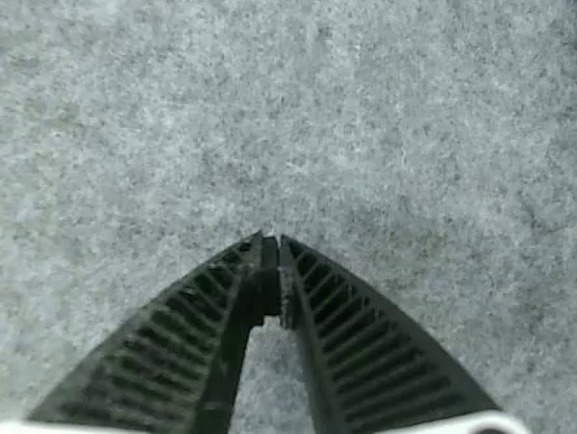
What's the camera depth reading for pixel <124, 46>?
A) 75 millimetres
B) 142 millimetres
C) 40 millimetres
B) 142 millimetres
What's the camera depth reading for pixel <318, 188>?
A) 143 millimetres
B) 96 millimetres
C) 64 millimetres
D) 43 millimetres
A) 143 millimetres
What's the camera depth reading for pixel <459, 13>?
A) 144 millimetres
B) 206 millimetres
A) 144 millimetres
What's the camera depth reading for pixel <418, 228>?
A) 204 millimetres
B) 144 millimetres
B) 144 millimetres
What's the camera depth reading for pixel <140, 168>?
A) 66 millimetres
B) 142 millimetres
B) 142 millimetres
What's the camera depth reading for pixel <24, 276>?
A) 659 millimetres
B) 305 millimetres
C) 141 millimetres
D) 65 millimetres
C) 141 millimetres
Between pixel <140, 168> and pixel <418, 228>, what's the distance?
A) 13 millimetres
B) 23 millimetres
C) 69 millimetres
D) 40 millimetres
C) 69 millimetres
